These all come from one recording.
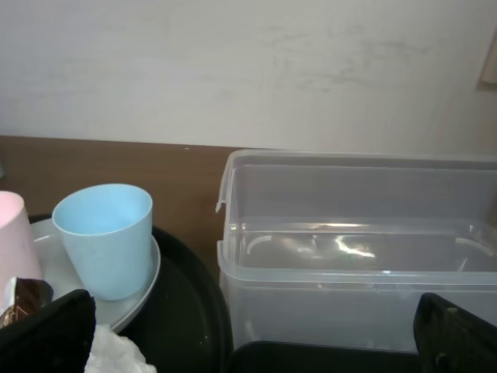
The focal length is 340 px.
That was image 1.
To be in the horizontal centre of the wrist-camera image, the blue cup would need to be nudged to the right.
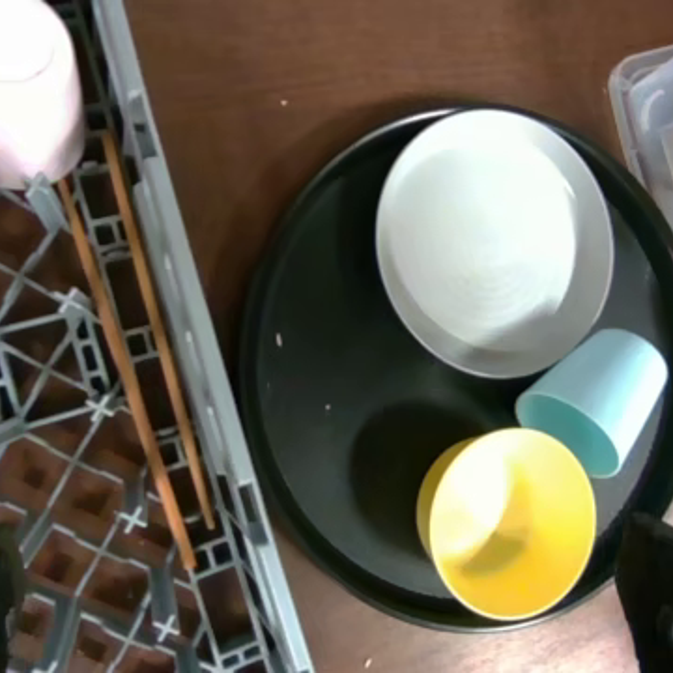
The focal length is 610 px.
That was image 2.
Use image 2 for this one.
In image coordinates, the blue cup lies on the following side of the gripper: right.
